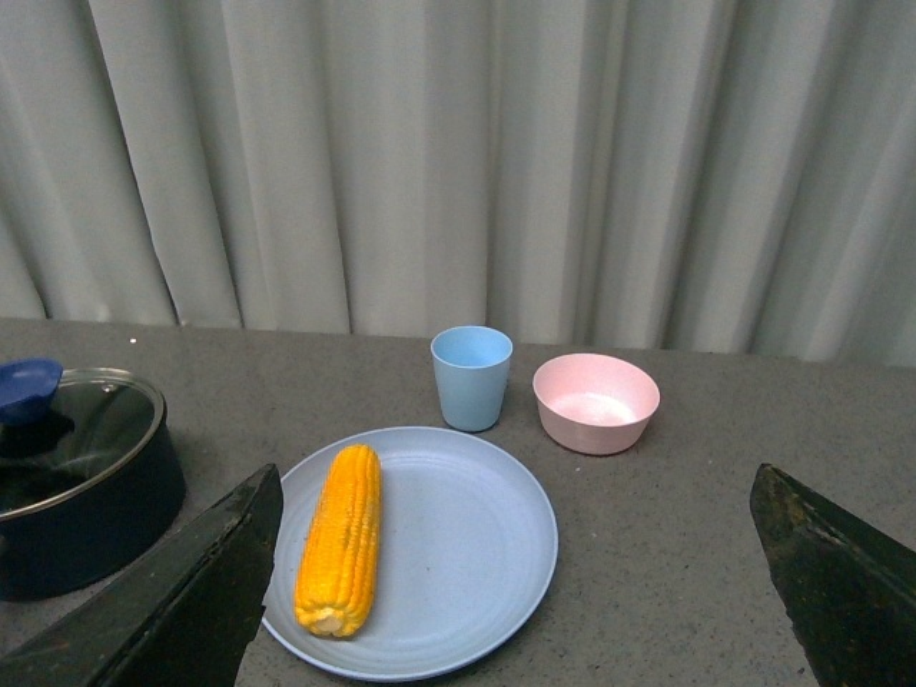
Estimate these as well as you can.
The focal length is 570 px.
Q: width of the corn seen at (342,537)?
Options: 0.05 m | 0.07 m
A: 0.05 m
Q: How far do you reckon the plate seen at (458,543) is from the corn seen at (342,537)?
Options: 0.03 m | 0.10 m | 0.01 m | 0.05 m
A: 0.10 m
Q: Camera distance of the corn seen at (342,537)?
Options: 0.55 m | 0.38 m
A: 0.38 m
